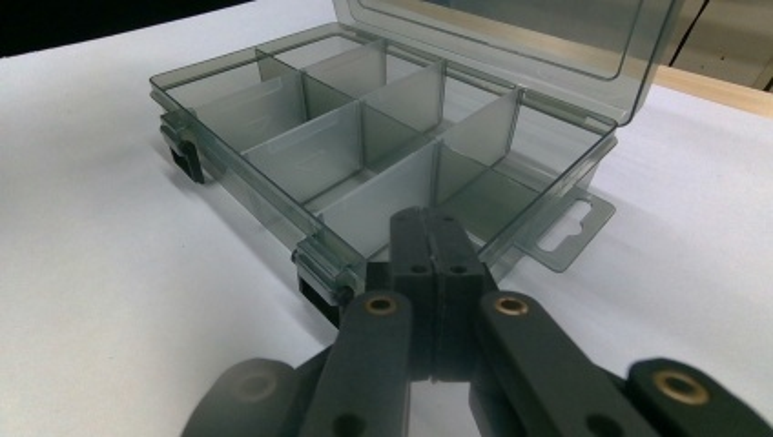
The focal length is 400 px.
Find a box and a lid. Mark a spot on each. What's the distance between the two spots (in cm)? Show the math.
Box: at (447, 104), depth ≈ 23.0 cm
Lid: at (575, 50), depth ≈ 16.3 cm
Difference across the image ≈ 4.3 cm
Depth difference = 23.0 − 16.3 = 6.7 cm
Straight-line distance = √(difference across the image² + depth difference²) = √(4.3² + 6.7²) = 8.0 cm
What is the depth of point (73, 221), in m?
0.191
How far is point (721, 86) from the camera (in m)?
0.333
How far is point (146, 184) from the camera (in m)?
0.211
